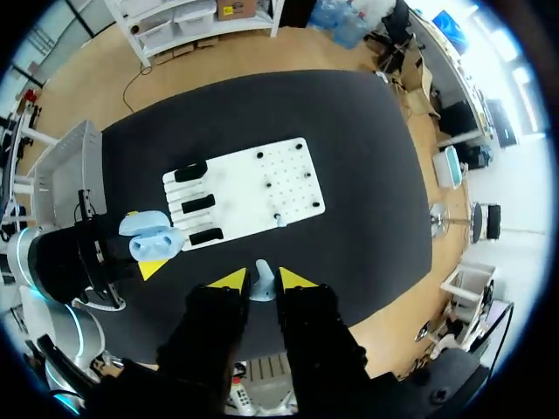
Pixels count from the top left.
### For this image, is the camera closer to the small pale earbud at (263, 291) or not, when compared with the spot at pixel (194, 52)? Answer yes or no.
yes

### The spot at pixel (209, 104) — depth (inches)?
~13.5 inches

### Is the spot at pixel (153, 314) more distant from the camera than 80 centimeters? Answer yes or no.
no

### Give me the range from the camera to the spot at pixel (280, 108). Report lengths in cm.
~35.9 centimeters

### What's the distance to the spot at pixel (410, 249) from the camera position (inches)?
~15.5 inches

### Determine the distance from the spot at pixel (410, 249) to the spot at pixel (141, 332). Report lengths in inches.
~29.9 inches

